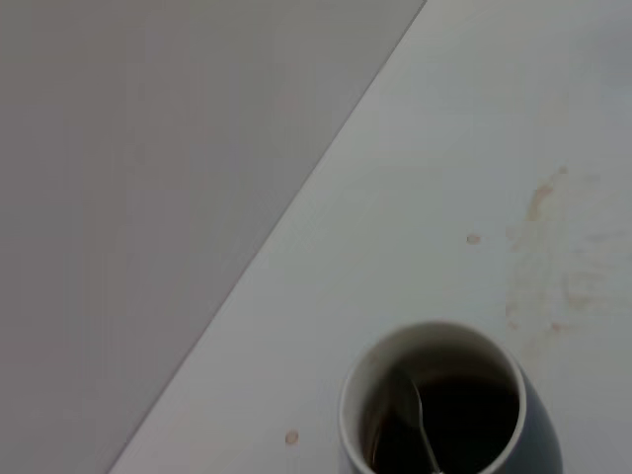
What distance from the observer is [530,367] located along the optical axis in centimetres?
33.8

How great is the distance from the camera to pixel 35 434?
0.359m

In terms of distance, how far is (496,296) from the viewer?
1.235 feet

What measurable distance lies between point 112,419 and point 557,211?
1.069 ft

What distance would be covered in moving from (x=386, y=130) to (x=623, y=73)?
0.187m

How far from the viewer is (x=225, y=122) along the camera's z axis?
438mm

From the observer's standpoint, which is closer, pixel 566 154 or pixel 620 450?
pixel 620 450

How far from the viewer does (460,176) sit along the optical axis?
1.506ft

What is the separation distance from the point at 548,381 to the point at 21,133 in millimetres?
311

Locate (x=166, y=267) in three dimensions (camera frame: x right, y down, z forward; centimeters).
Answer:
(-9.9, 1.9, 41.8)

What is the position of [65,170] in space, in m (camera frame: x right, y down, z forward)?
(-0.138, -0.039, 0.344)

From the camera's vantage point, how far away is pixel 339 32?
53.0cm

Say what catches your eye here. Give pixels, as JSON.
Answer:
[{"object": "cup", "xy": [545, 434]}]

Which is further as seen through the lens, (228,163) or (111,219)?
(228,163)

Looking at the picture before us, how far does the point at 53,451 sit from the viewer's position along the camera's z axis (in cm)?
37.1

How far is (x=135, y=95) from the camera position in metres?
0.372

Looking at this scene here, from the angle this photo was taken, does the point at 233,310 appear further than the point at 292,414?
Yes

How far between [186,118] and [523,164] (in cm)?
24.3
